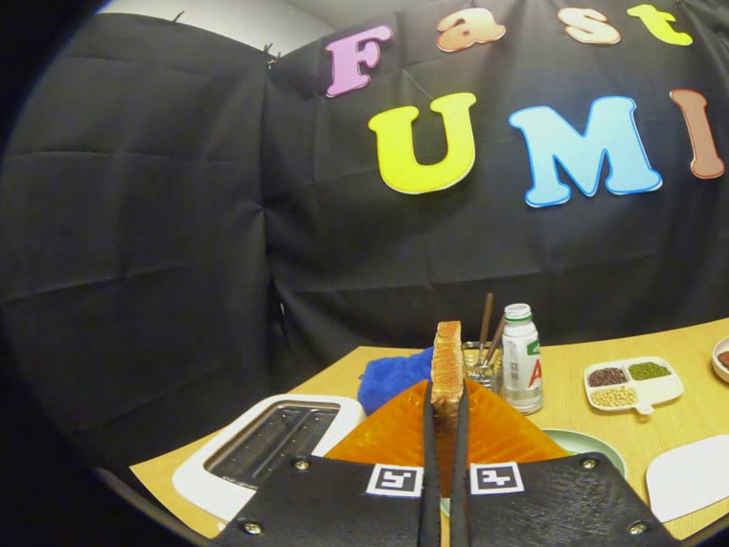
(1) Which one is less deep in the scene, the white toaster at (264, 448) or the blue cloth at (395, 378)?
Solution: white toaster
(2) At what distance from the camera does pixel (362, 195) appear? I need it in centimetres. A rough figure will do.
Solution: 88
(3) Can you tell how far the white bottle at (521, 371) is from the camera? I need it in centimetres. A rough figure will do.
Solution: 39
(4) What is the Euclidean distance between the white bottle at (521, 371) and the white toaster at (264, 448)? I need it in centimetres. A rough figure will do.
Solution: 35
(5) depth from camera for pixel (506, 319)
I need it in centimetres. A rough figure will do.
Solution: 40
